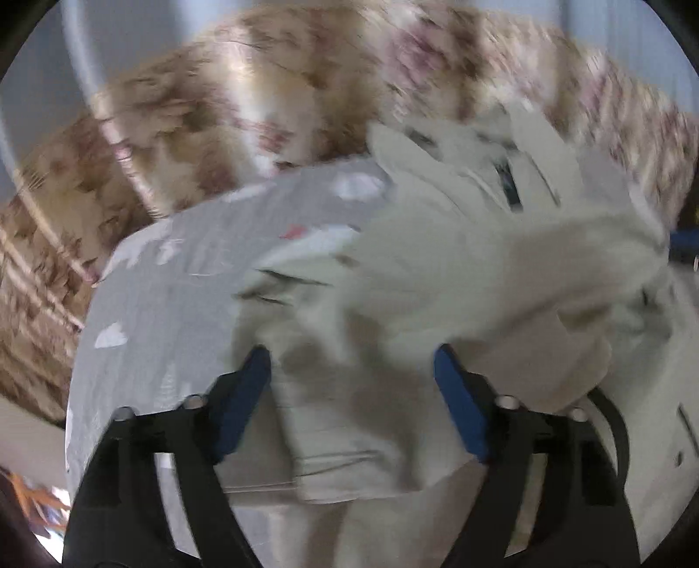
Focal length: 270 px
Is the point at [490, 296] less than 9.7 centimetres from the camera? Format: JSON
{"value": false}
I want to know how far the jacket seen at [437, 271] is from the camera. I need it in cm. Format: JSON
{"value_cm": 18.2}
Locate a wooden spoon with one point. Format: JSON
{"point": null}
